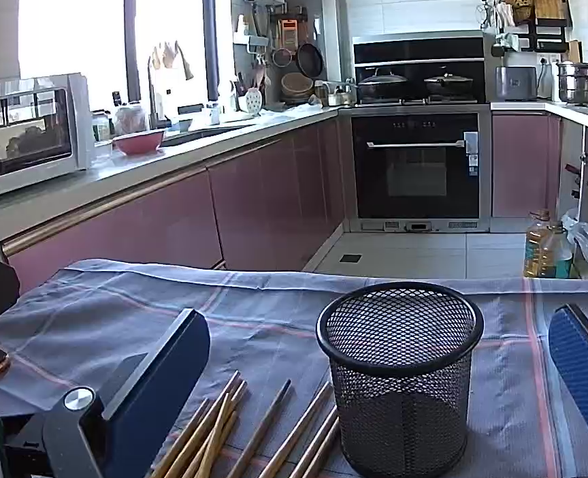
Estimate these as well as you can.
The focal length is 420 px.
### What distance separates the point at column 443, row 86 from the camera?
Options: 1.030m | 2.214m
2.214m

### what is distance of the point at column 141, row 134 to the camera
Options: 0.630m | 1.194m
1.194m

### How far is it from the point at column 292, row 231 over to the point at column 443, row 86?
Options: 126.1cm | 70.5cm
126.1cm

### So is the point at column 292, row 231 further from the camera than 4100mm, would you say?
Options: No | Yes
No

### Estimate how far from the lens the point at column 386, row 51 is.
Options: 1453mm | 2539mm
2539mm

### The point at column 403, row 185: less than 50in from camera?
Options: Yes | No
No

